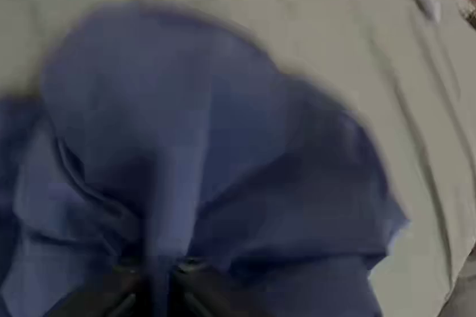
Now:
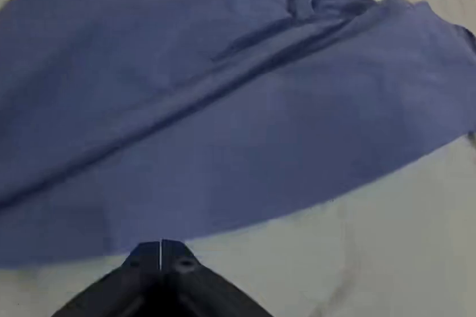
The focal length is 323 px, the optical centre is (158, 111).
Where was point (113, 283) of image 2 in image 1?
on the gripper
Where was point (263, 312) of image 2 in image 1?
on the gripper
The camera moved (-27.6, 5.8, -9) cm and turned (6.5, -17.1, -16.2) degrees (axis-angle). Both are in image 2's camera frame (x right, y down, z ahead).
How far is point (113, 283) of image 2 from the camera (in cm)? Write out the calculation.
In image 1: it moves with the camera, so can't triangulate
Depth: about 8.4 cm
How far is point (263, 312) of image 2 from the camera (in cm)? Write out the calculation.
In image 1: it moves with the camera, so can't triangulate
Depth: about 6.7 cm
